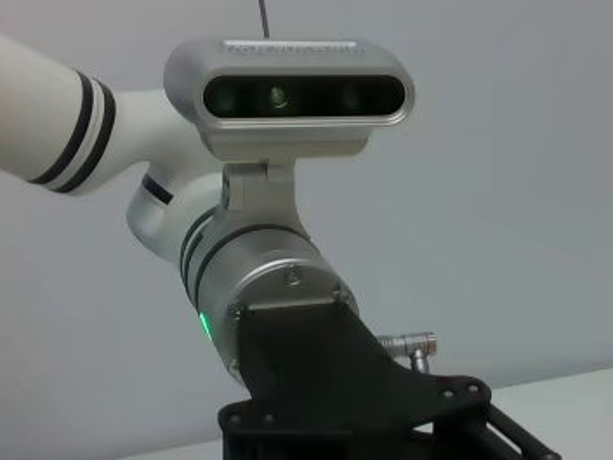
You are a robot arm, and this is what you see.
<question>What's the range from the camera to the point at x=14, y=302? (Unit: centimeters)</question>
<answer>About 82.5 centimeters.</answer>
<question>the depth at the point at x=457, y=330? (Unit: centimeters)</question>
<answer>About 86.7 centimeters.</answer>
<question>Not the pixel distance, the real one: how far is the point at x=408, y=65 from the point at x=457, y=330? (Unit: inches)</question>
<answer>About 8.7 inches.</answer>
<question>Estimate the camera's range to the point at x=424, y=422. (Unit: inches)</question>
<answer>About 13.6 inches.</answer>
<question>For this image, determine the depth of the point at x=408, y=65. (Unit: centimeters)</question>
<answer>About 83.6 centimeters.</answer>
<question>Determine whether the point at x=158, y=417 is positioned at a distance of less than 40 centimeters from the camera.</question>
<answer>No.</answer>
